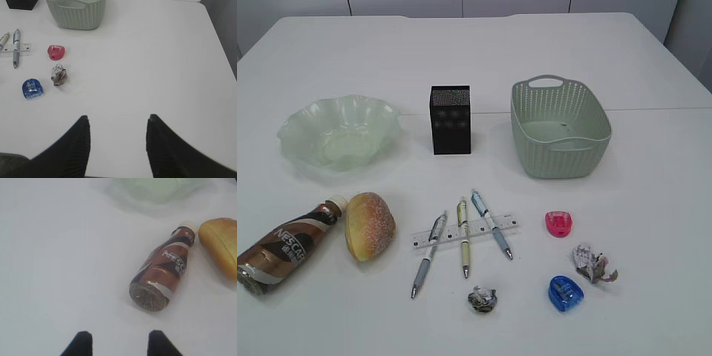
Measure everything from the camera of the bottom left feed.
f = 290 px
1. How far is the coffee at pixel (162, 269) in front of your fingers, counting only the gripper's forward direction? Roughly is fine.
That'd be 26 cm.
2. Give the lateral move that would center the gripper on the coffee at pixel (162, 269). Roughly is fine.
It's 6 cm right.
